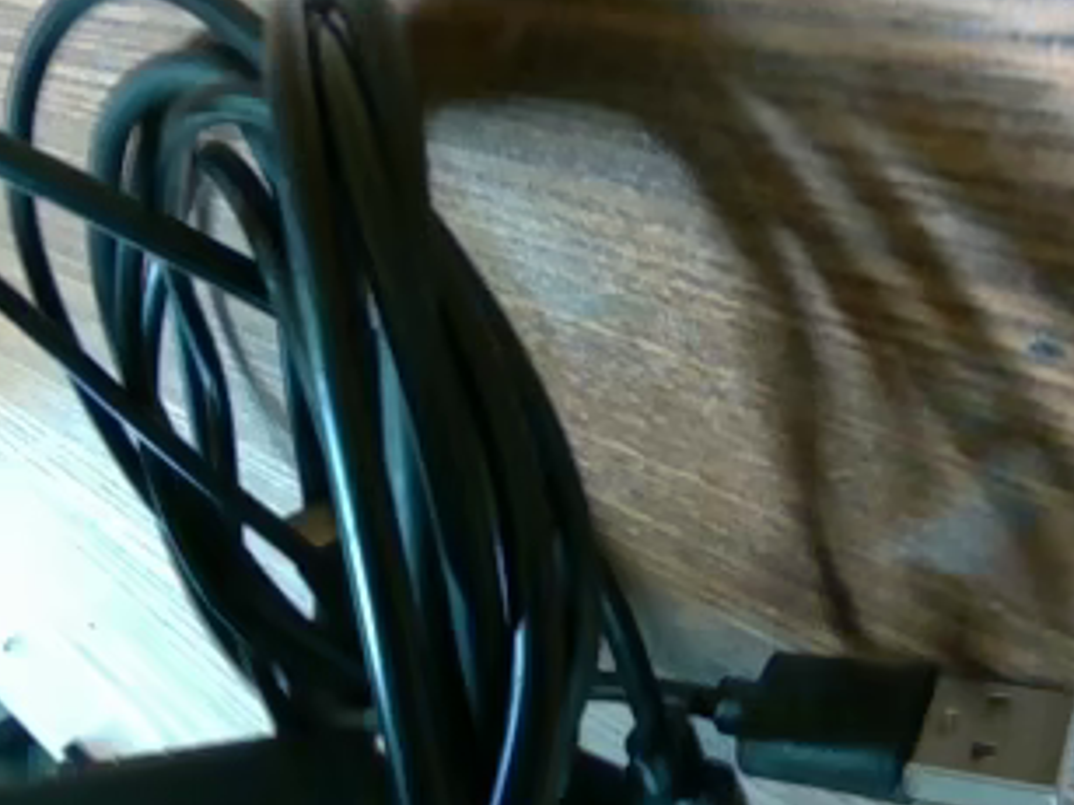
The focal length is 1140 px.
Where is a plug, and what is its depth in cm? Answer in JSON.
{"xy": [862, 726], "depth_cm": 10.9}
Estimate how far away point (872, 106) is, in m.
0.088
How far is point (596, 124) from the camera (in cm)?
10.9
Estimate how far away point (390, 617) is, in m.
0.083
